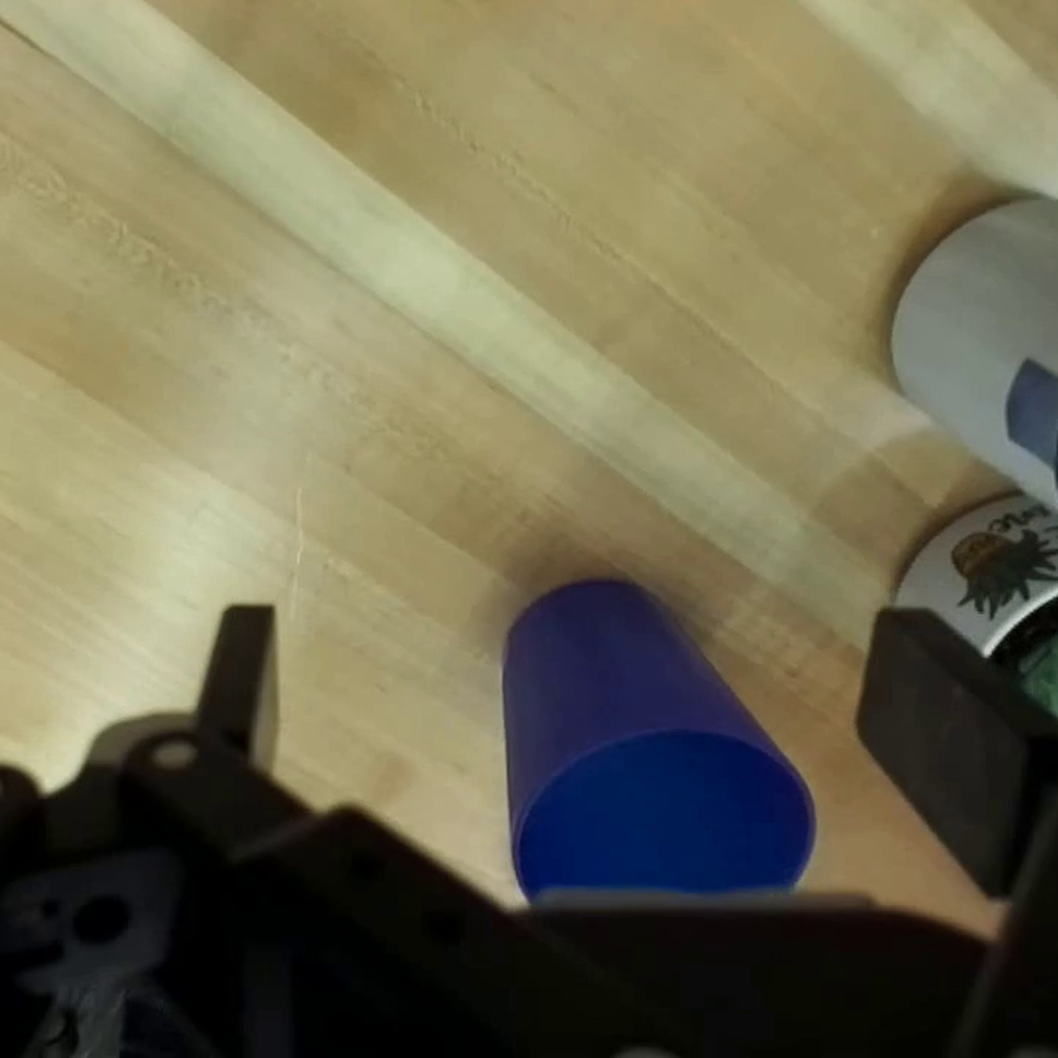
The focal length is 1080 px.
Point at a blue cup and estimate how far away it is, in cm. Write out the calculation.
Position in the image: (603, 667)
Opposite edges: (505, 742), (766, 732)
Span in pixels = √((766 − 505)² + (742 − 732)²) = 261 px
Real span ≈ 7.2 cm
Distance from the camera = focal length × real span ÷ span in pixels = 1080 × 7.2 ÷ 261 = 29.8 cm
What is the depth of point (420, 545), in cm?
35.9
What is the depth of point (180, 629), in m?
0.371
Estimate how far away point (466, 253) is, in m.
0.318
